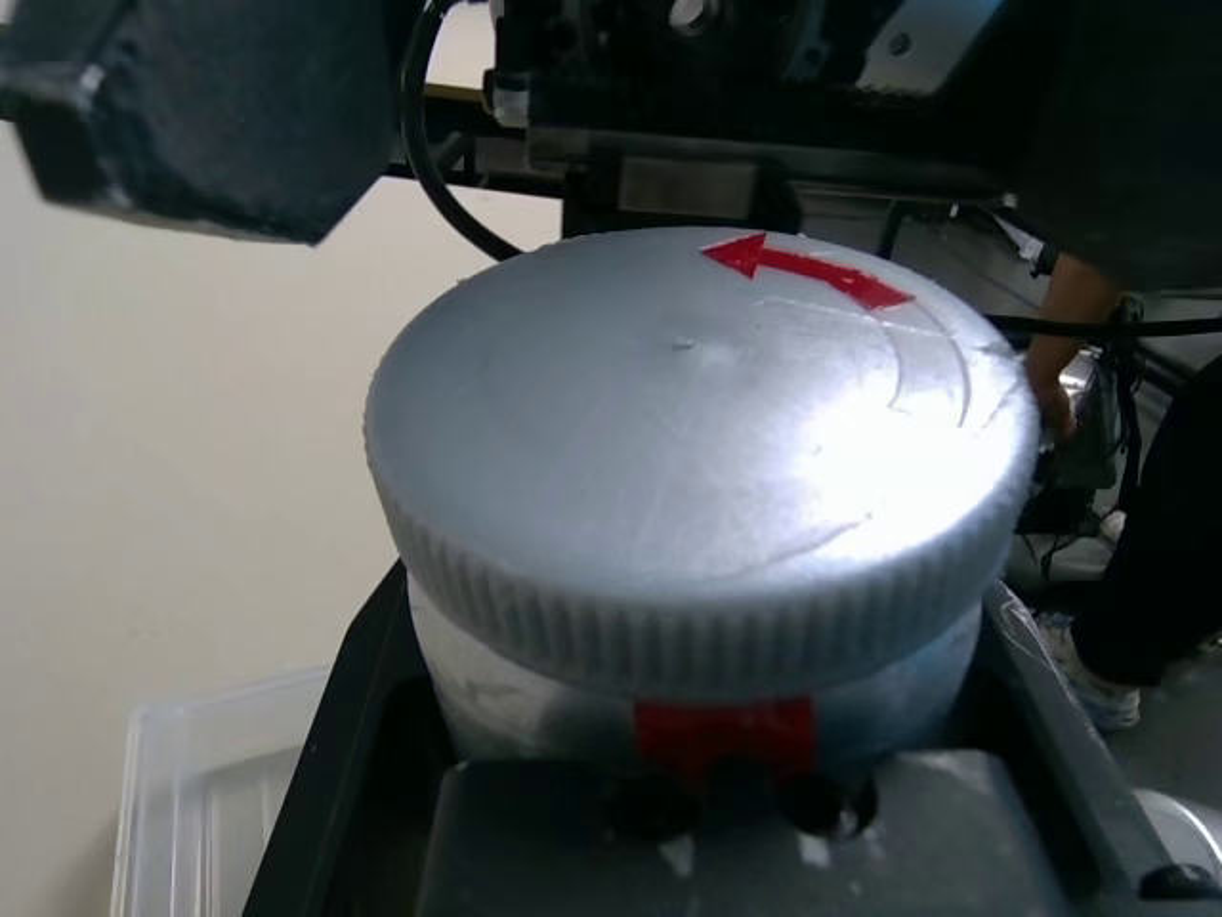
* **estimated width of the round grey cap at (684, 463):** 5.8 cm
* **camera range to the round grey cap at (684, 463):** 6.4 cm
